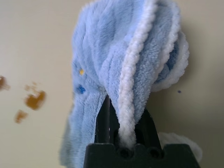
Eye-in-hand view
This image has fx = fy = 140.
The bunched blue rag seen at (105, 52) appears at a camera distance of 10.5 centimetres.
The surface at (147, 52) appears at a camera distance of 7.9 centimetres.
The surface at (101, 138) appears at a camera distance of 7.7 centimetres.
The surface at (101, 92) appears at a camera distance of 12.7 centimetres.
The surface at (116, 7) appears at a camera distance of 9.9 centimetres.
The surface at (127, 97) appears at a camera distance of 7.6 centimetres.
